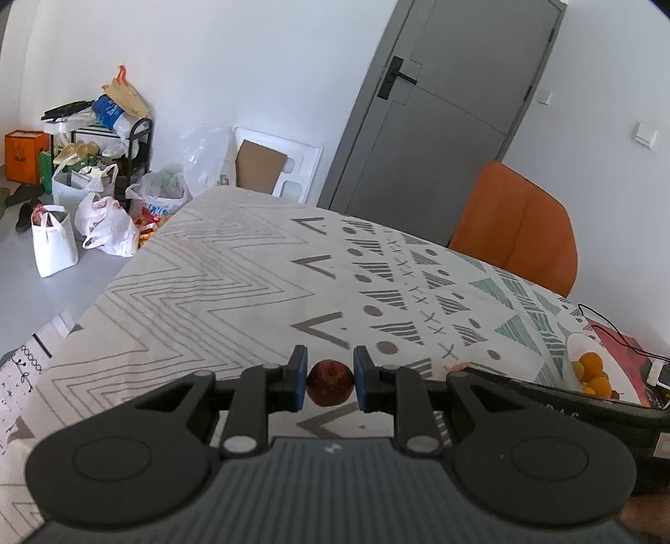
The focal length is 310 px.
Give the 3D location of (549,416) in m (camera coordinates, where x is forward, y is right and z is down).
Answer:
(0.060, 0.055, 0.034)

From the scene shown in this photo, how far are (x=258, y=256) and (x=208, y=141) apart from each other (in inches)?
49.80

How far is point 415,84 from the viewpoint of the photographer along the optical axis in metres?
1.272

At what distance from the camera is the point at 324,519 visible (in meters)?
0.040

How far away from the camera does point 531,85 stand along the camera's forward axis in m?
1.215

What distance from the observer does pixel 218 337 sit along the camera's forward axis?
199 millimetres

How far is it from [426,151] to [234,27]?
1.169 meters

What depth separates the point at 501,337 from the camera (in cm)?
31.5

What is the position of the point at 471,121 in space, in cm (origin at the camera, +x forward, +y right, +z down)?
(137.9, 73.1, -84.0)

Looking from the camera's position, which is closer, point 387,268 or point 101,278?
point 387,268

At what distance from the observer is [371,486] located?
47 millimetres

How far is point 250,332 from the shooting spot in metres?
0.214

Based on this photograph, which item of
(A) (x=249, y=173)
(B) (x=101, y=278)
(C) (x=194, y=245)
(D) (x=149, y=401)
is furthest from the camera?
(A) (x=249, y=173)

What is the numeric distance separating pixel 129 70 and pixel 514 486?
190.8cm

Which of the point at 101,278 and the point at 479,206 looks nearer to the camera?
the point at 479,206

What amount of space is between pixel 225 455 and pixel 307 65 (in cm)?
157.0

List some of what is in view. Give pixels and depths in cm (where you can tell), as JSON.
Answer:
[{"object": "small dark red apple", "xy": [331, 383], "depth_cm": 12.8}, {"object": "rack", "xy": [140, 142], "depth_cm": 126.7}, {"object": "white plate", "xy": [580, 343], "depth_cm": 31.9}, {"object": "black cable", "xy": [631, 347]}, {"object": "patterned tablecloth", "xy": [235, 289], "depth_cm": 24.2}, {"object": "orange chair", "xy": [519, 230], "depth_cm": 73.3}]

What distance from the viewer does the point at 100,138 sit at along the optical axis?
3.780 feet
